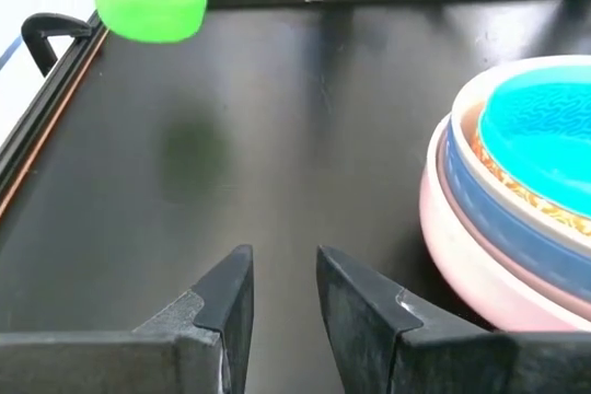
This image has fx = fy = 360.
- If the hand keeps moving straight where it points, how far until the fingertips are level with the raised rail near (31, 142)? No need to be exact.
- 25 centimeters.
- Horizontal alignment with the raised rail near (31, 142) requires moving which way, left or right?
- Left.
